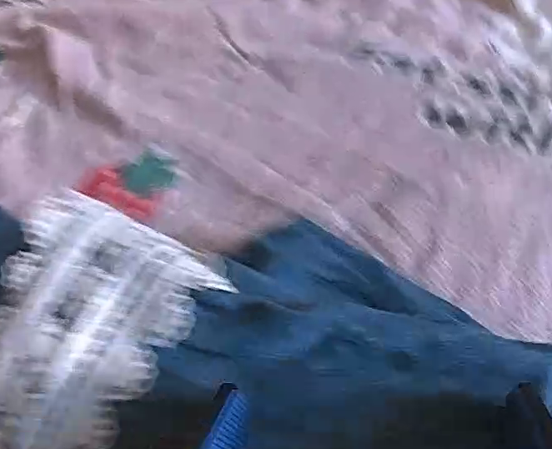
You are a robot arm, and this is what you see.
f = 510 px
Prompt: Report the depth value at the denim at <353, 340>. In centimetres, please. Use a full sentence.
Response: The denim at <353, 340> is at a depth of 12.7 cm.

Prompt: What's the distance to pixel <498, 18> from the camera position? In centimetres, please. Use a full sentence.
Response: Relative to the camera, pixel <498, 18> sits at a depth of 27.6 cm.

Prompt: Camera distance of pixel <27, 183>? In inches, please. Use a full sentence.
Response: The range from the camera to pixel <27, 183> is 9.8 in.

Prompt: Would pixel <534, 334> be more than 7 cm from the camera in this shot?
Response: Yes

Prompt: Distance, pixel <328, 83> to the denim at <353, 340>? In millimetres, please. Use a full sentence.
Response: The vector from pixel <328, 83> to the denim at <353, 340> has a length of 159 mm.

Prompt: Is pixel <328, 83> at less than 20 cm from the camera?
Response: No

